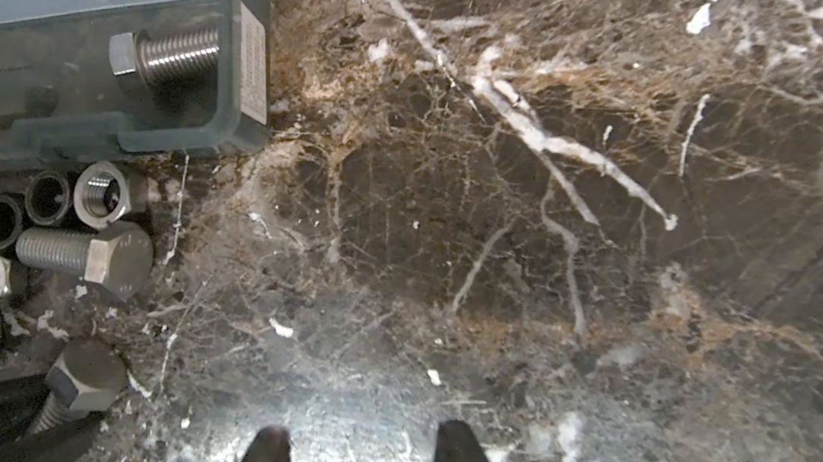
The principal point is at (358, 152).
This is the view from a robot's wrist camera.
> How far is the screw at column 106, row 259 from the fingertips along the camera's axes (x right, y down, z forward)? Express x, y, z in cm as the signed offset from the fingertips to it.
(-8.9, -1.6, 8.6)
